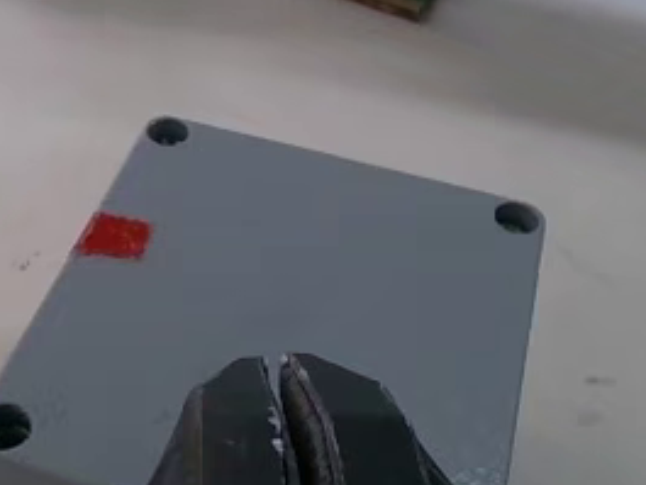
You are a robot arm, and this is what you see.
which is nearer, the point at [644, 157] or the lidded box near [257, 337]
lidded box near [257, 337]
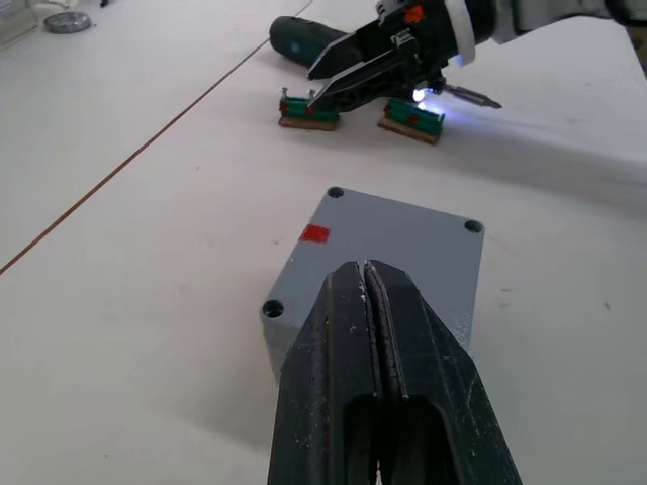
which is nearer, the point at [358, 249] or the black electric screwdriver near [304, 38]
point at [358, 249]
